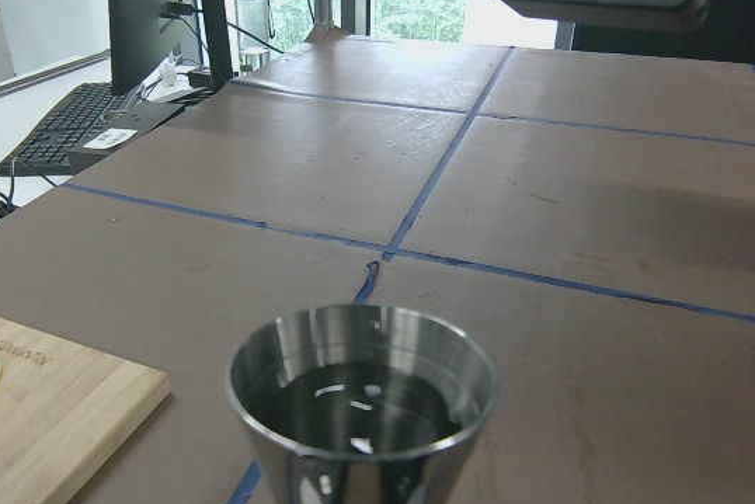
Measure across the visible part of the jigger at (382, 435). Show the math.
True size: about 4.7 cm
Edge pixels: (250, 435), (476, 435)
Size in the image = 476 - 250 = 226 px
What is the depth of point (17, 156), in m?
1.058
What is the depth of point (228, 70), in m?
1.161
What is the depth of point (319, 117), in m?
0.933
